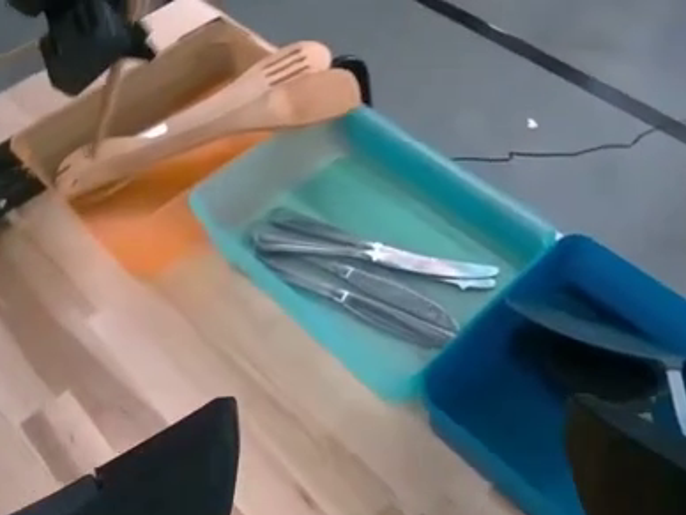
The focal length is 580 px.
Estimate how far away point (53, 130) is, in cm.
56.0
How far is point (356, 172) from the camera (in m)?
0.575
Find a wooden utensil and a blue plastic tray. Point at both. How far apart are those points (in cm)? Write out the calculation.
Wooden utensil: at (273, 98), depth ≈ 53.4 cm
Blue plastic tray: at (349, 170), depth ≈ 57.7 cm
Offset across the image ≈ 9.1 cm
Depth offset = 57.7 − 53.4 = 4.3 cm
Straight-line distance = √(offset across the image² + depth offset²) = √(9.1² + 4.3²) = 10.1 cm
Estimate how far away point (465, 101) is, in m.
1.885
